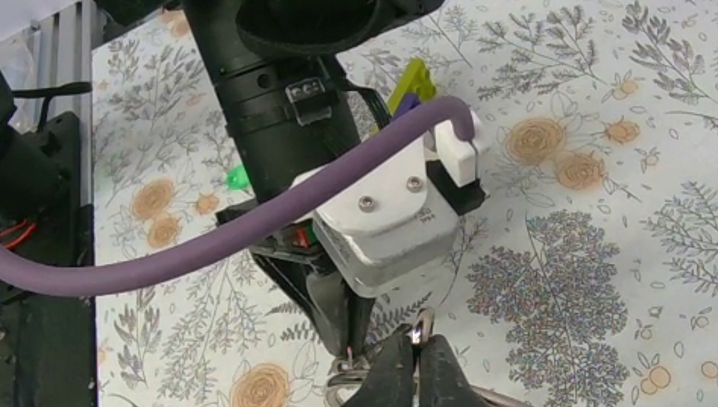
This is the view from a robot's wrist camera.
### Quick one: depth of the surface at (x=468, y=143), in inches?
About 9.2 in.

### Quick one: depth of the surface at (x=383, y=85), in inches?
About 20.4 in.

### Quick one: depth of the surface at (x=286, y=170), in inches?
About 11.6 in.

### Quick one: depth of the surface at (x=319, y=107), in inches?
About 11.5 in.

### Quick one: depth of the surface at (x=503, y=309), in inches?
About 14.4 in.

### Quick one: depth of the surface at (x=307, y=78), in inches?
About 11.5 in.

